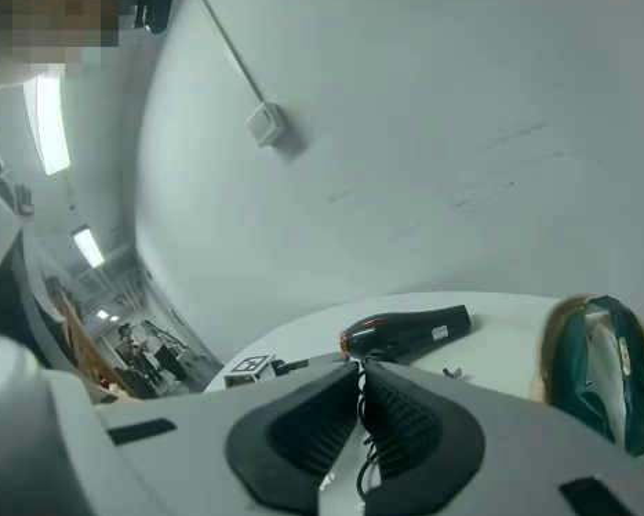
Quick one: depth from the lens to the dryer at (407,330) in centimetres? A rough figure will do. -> 32 cm
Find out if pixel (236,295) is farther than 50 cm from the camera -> Yes
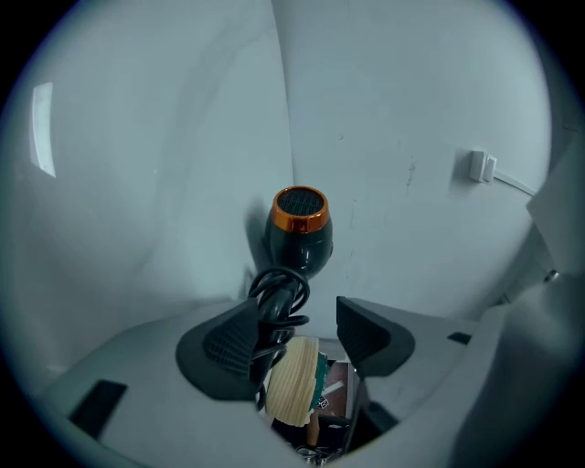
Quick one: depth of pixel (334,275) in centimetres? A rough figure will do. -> 49 cm
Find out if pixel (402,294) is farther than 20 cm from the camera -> Yes
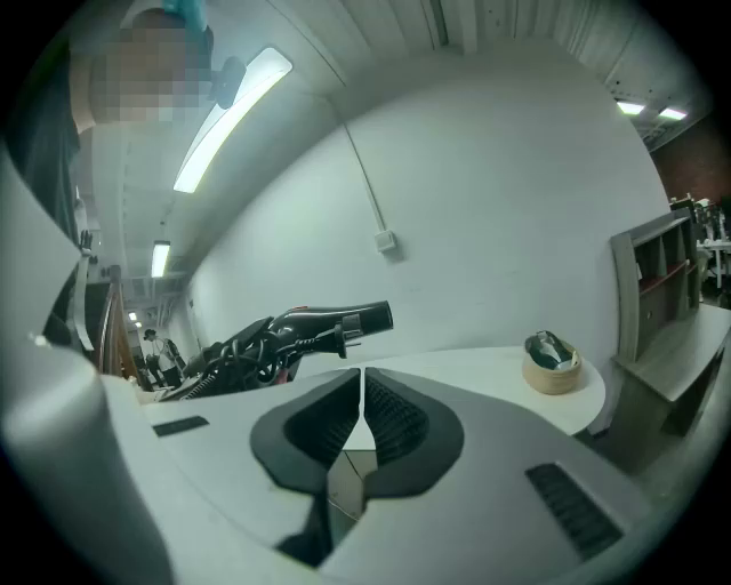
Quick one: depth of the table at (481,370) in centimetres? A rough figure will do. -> 51 cm
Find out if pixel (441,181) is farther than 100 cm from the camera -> No
